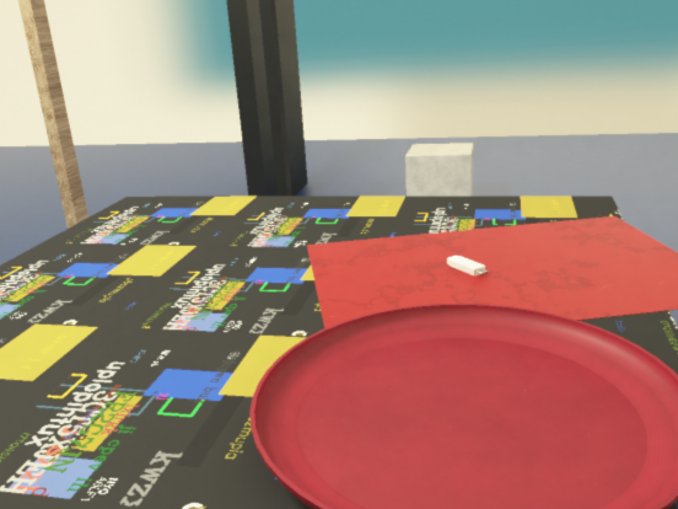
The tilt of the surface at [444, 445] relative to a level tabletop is 0°.
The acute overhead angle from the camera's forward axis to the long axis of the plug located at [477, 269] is 31°.
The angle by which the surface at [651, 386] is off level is 26°.
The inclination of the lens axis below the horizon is 20°.
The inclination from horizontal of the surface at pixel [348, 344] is 23°.
